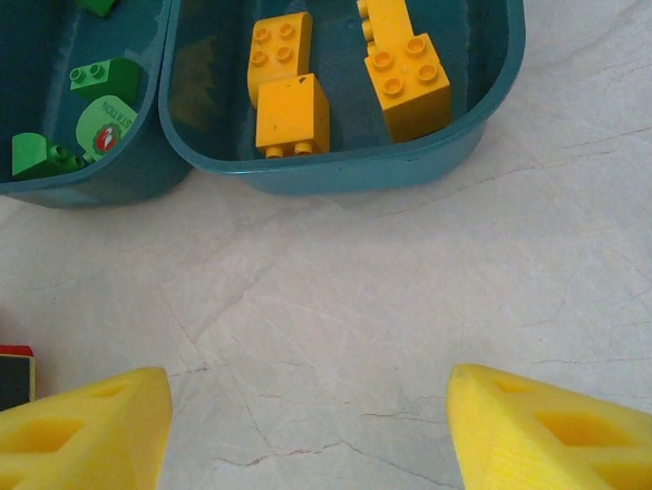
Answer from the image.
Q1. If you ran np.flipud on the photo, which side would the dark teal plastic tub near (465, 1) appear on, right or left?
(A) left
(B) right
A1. B

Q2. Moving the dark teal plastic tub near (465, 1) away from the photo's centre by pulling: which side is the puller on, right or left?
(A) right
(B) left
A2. A

